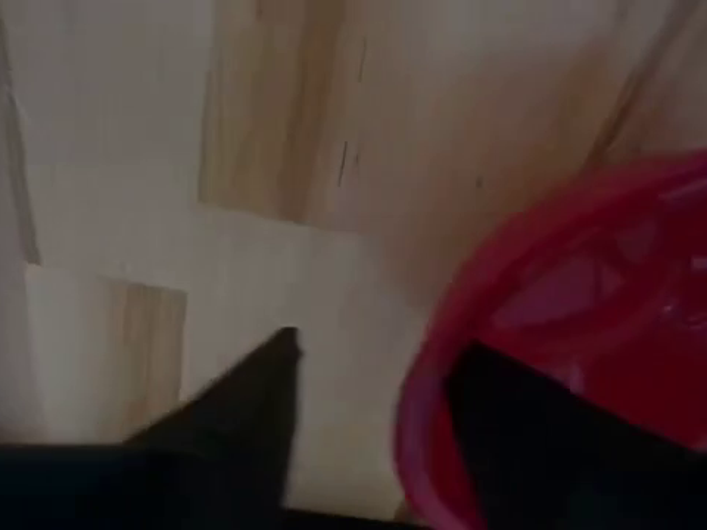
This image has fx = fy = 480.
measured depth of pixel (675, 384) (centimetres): 13.1
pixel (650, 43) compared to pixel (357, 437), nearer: pixel (650, 43)
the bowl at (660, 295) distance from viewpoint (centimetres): 12.2
